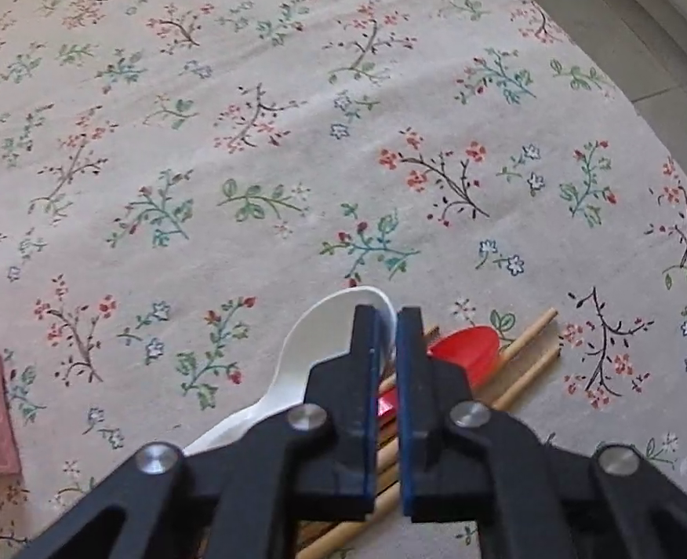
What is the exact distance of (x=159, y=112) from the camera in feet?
0.86

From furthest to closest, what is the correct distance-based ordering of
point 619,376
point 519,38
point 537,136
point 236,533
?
point 519,38 > point 537,136 > point 619,376 > point 236,533

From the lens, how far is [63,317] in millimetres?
217

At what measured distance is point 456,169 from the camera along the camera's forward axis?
0.753ft

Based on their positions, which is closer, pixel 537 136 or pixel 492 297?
pixel 492 297

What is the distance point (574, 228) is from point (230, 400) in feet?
0.58

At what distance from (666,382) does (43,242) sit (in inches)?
12.82

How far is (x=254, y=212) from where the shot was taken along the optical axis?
9.04 inches

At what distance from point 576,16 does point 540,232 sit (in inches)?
27.62

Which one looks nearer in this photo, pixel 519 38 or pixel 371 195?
pixel 371 195

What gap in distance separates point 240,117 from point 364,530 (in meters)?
0.22

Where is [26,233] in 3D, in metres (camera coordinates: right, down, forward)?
(-0.185, -0.018, 0.237)

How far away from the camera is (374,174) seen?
232 millimetres

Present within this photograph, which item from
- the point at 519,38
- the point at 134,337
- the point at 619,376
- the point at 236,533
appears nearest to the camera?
the point at 236,533

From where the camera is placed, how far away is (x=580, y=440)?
7.21 inches

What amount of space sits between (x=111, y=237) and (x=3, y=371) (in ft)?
0.32

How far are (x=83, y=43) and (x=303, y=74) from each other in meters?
0.18

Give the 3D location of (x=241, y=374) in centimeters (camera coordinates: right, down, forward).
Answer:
(-4.4, 4.2, 20.5)

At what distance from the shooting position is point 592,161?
22.5 cm

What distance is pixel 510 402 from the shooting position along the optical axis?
0.623 ft

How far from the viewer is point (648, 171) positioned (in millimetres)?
220

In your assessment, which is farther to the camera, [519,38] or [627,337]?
[519,38]

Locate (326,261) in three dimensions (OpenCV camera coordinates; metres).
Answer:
(-0.008, -0.008, 0.219)
